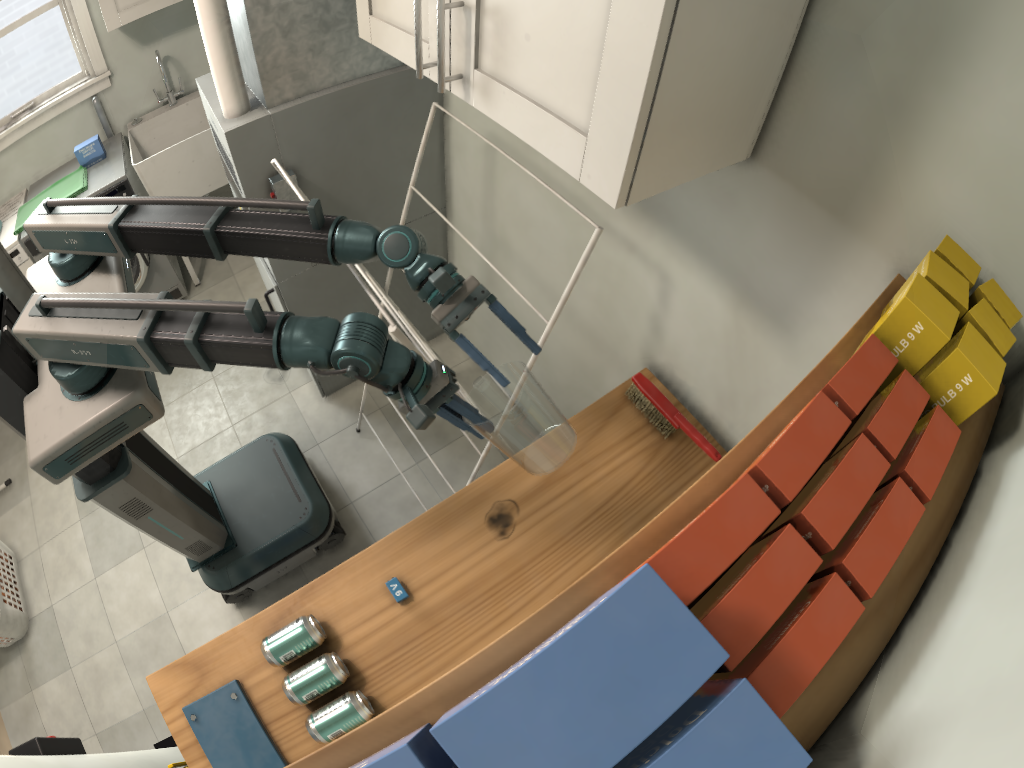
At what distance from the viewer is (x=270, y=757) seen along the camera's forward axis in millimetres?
712

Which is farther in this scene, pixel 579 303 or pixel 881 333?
pixel 579 303

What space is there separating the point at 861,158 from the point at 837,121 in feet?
0.210

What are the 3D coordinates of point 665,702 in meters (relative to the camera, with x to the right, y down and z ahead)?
(0.076, 0.157, 0.213)

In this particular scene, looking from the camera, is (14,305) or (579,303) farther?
(579,303)

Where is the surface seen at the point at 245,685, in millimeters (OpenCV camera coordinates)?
(-521, 590, 796)

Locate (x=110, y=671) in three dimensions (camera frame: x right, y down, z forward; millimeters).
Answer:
(-1615, 1156, 1399)

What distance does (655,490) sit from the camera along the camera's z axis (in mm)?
1085

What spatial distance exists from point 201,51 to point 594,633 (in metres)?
3.048

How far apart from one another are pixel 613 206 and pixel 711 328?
20.32 inches

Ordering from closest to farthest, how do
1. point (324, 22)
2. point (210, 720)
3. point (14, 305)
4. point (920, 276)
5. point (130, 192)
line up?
point (920, 276) → point (14, 305) → point (210, 720) → point (324, 22) → point (130, 192)

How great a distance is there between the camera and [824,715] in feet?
0.984

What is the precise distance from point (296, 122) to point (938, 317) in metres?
1.425

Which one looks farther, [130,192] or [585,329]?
[130,192]

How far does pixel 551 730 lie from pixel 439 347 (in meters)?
2.183

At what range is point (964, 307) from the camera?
40.4 centimetres

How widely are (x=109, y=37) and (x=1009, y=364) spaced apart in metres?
3.331

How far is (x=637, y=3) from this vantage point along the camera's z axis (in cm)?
41.4

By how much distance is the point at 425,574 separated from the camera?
0.959 meters

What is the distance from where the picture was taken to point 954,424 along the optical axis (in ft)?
1.247

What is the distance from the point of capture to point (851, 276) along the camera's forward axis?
69.1 centimetres

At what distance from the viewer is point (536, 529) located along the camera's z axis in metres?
1.025

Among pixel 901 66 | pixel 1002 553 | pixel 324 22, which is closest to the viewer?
pixel 1002 553
